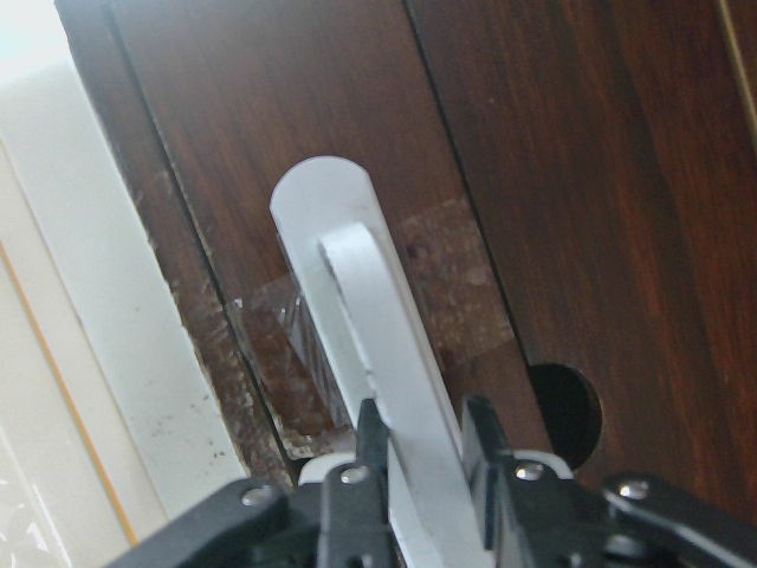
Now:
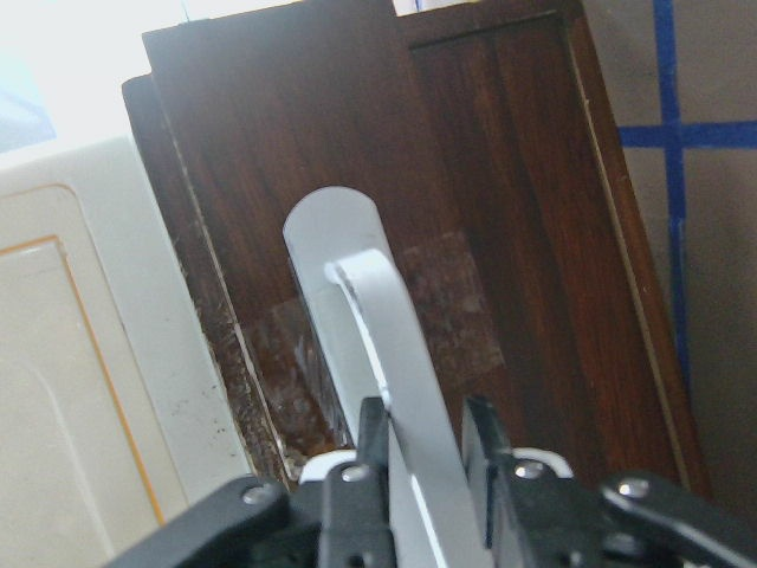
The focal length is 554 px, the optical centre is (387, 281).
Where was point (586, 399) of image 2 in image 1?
[716, 400]
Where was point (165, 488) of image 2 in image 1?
[149, 530]
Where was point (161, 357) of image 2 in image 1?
[132, 360]
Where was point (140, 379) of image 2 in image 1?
[106, 389]
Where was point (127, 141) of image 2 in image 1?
[66, 64]
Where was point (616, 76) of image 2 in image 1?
out of view
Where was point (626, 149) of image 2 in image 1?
out of view
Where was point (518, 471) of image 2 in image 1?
on the gripper
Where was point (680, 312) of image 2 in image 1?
out of view
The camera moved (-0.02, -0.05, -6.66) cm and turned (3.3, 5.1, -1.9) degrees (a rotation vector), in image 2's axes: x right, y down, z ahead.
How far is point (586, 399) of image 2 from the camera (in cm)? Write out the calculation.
In image 1: (716, 400)
Lens distortion: small
Corrected for the turn = (716, 400) rotated by (-3.3, -5.1, 1.9) degrees = (652, 437)
Disparity in x = 652 − 586 = 66 px
Pixels from centre = 652 − 387 = 265 px
Depth = (focal length × move right − pixels from centre × move ahead) / disparity = (554 × (-0.02) − 265 × (-6.66)) / 66 = (-11.08 − (-1764.9)) / 66 = 1753.82 / 66 = 26.6 cm
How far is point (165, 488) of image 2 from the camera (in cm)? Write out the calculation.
In image 1: (149, 530)
Lens distortion: small
Corrected for the turn = (149, 530) rotated by (-3.3, -5.1, 1.9) degrees = (71, 572)
Disparity in x = 71 − 165 = -94 px
Pixels from centre = 71 − 387 = -316 px
Depth = (focal length × move right − pixels from centre × move ahead) / disparity = (554 × (-0.02) − (-316) × (-6.66)) / (-94) = (-11.08 − 2104.56) / (-94) = -2115.64 / (-94) = 22.5 cm
